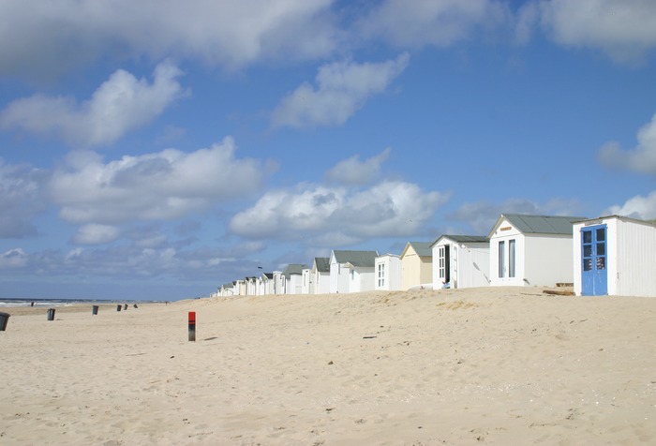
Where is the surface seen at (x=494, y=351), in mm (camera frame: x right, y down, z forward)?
(3153, 2443, 10977)

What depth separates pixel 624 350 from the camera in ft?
31.8

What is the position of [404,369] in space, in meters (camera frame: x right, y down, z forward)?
(1.41, 2.70, 10.68)

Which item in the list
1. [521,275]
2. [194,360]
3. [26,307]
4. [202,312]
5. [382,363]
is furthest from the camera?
[26,307]

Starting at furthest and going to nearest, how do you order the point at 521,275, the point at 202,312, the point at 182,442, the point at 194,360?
the point at 202,312 → the point at 521,275 → the point at 194,360 → the point at 182,442

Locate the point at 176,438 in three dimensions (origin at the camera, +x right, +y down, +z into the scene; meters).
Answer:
(-1.91, 2.72, 7.32)

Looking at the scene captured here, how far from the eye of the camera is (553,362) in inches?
383

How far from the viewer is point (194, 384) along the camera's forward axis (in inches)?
429

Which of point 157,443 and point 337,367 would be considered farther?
point 337,367

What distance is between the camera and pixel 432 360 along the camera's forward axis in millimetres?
11047

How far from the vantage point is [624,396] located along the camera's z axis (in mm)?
7258

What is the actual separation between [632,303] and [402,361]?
22.7ft

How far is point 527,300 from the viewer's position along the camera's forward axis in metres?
16.7

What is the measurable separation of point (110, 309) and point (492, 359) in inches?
2708

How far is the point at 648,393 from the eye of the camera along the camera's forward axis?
23.9 ft

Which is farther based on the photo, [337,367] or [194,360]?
[194,360]

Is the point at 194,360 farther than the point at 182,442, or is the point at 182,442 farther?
the point at 194,360

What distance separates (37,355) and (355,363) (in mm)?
9689

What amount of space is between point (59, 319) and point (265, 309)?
19114mm

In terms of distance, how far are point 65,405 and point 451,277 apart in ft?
81.4

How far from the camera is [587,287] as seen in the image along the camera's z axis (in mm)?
20062

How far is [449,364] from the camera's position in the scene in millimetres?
10516

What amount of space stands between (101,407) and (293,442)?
400cm
